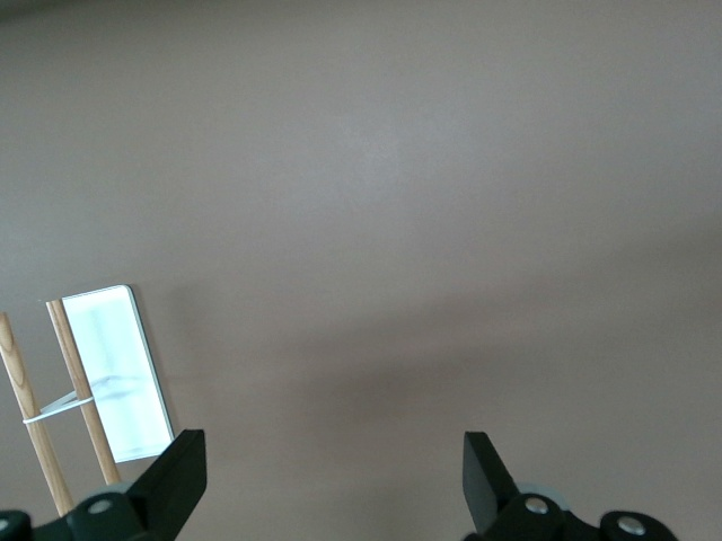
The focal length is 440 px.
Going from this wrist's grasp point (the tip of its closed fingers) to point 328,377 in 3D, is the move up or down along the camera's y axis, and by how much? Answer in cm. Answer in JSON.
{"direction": "down", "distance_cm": 7.0}

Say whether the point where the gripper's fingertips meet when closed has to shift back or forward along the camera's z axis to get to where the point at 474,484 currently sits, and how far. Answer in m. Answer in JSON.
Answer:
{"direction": "back", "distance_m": 0.030}

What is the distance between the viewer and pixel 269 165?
0.540 meters

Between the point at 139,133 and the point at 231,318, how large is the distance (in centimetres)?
26.0

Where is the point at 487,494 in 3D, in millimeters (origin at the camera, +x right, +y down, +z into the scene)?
(34, 60, 118)

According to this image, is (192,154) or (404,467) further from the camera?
(404,467)

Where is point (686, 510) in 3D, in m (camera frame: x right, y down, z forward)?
(0.416, 0.304, 0.562)

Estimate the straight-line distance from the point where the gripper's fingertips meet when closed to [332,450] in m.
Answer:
0.455

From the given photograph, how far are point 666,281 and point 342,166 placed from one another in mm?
418

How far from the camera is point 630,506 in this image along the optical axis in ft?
1.859

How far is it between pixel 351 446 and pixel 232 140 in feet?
1.391

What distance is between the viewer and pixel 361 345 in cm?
56.2

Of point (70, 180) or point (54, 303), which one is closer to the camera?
point (54, 303)

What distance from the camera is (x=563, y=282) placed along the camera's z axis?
1.755 feet

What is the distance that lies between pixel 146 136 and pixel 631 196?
0.598 m

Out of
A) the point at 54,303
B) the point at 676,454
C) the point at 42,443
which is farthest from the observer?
the point at 676,454

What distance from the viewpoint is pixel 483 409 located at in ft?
1.846

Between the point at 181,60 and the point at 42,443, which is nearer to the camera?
the point at 42,443

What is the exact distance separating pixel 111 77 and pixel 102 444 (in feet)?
1.472

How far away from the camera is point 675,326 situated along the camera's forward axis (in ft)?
1.747

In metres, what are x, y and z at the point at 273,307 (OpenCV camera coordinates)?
(-0.117, 0.041, 0.564)

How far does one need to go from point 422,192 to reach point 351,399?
0.281 meters

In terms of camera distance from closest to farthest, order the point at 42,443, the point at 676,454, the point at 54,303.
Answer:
the point at 42,443 → the point at 54,303 → the point at 676,454

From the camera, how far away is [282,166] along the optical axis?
1.769 ft

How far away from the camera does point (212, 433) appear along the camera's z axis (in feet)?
1.946

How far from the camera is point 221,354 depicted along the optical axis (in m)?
0.577

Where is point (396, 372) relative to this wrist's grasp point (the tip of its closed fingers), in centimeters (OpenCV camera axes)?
(5.2, 6.3, 40.0)
